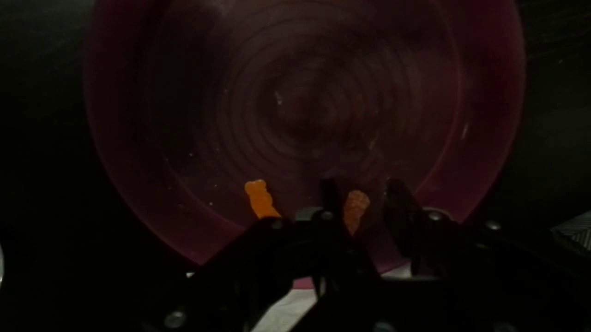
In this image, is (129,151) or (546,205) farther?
(546,205)

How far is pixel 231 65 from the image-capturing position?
15.4cm

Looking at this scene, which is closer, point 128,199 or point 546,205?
point 128,199

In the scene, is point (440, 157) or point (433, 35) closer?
point (433, 35)

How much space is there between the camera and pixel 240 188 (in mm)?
180

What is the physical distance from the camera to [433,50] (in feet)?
0.51

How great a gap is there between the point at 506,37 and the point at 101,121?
187 mm

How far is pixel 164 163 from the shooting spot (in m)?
0.17

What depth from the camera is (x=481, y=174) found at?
0.572 feet

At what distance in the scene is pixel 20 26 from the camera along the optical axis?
5.88 inches

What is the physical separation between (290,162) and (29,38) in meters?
0.13

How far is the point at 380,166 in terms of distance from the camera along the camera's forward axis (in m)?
0.18

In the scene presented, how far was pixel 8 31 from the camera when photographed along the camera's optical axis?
0.493 feet

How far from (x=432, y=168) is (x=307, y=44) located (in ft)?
0.30

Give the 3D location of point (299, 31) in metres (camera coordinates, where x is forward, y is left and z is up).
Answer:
(0.150, -0.001, 0.060)

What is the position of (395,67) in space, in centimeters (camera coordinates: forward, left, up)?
(15.7, -4.5, 4.6)

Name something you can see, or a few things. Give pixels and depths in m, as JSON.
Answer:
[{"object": "magenta dish", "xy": [494, 96], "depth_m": 0.161}]

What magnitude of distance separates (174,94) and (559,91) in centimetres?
18.6
